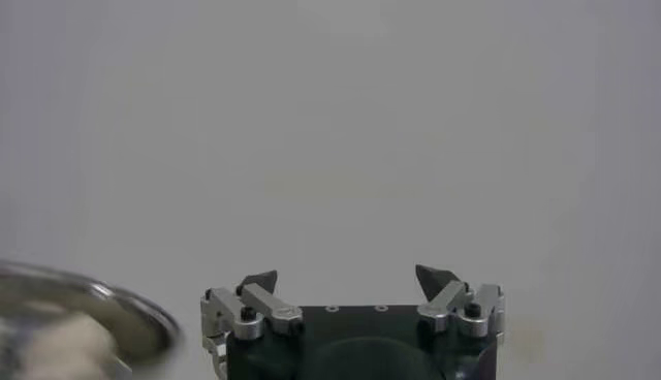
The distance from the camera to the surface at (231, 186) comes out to 16.4 inches.
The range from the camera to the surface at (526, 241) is 17.6 inches.
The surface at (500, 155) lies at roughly 17.3 inches from the camera.
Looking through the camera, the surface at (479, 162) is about 17.3 inches away.
